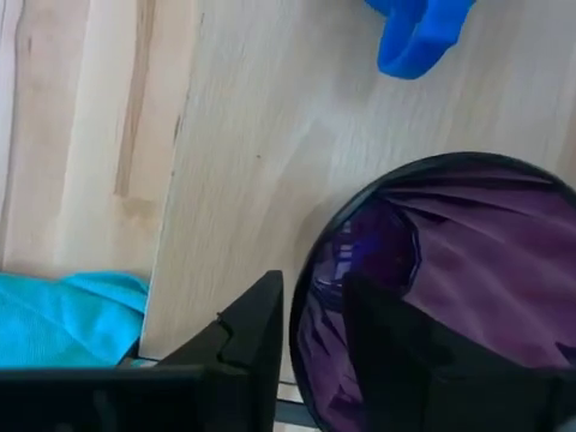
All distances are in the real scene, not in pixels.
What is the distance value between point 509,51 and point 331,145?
120mm

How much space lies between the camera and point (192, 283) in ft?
0.72

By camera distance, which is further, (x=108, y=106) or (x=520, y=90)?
(x=108, y=106)

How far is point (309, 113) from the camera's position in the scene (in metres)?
0.22

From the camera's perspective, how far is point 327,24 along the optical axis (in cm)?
22.0

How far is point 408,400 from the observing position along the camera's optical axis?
0.07 metres

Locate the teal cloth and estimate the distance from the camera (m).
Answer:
(34,318), 0.342 m

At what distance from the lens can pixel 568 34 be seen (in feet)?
0.76

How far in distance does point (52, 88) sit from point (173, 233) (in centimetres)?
23.4

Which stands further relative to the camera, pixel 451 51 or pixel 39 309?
pixel 39 309

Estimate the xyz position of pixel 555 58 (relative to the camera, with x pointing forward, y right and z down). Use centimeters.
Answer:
(23.2, 15.8, -9.3)

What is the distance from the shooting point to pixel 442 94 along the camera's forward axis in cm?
22.9

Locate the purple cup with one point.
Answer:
(491, 276)

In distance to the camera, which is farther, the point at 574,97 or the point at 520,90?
the point at 574,97

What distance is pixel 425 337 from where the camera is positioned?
2.72 inches

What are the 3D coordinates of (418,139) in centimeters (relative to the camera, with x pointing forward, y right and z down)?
(22.9, 7.6, -4.4)

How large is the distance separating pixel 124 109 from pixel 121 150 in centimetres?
3.7

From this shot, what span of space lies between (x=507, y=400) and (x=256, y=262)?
183 millimetres

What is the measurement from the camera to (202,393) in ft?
0.11
